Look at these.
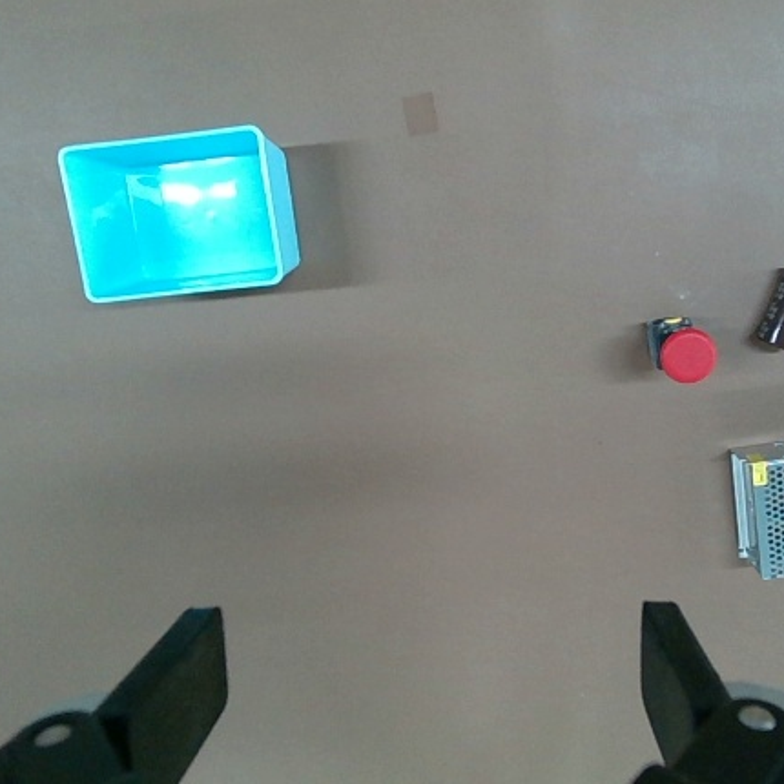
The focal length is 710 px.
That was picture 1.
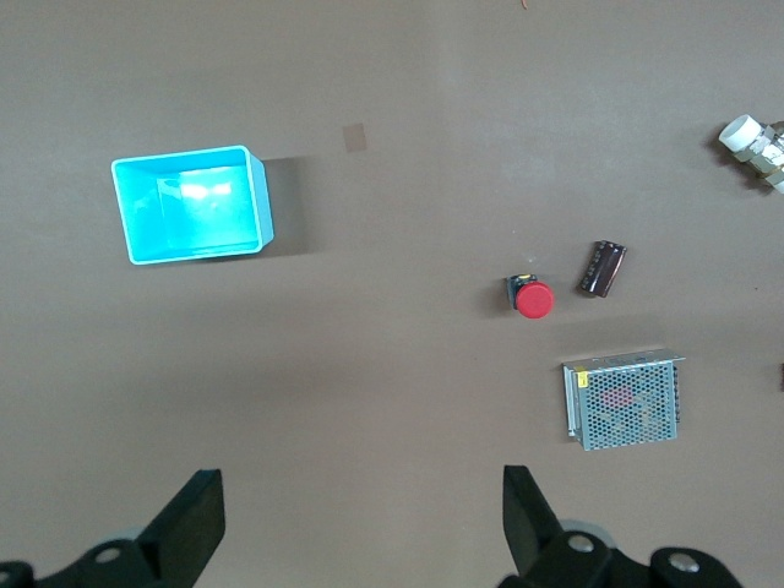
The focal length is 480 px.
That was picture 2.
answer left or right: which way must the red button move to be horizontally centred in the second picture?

Left.

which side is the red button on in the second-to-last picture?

Right.

